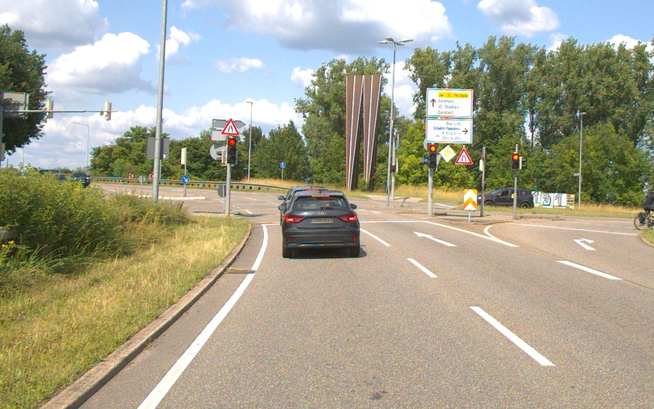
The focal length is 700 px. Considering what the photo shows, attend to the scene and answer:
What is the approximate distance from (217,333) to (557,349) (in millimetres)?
3508

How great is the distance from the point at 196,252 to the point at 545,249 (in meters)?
8.65

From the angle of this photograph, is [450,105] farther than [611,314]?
Yes

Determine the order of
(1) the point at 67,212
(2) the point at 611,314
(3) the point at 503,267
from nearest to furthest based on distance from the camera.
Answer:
1. (2) the point at 611,314
2. (1) the point at 67,212
3. (3) the point at 503,267

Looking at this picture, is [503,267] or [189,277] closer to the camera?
[189,277]

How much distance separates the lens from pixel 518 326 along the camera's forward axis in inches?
309

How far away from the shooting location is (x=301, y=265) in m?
14.1

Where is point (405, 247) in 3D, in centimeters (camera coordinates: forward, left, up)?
(1728, -195, -102)

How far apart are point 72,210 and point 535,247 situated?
11.7 m

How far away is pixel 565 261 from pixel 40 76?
193 feet

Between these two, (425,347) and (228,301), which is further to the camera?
(228,301)

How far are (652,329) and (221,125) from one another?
25849mm

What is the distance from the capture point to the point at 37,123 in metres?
53.7

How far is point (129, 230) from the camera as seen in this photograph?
1410 cm

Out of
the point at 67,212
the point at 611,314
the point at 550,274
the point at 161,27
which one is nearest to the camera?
the point at 611,314

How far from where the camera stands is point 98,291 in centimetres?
895

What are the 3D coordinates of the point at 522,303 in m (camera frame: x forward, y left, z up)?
(9.50, -2.69, -1.29)

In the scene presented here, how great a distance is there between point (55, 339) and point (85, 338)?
0.95ft

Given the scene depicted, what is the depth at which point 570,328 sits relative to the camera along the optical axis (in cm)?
780

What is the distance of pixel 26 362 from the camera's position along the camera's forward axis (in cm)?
557

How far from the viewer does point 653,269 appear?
1390cm

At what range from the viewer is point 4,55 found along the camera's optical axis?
5114cm

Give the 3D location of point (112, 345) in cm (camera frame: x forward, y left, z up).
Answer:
(637, 190, -120)
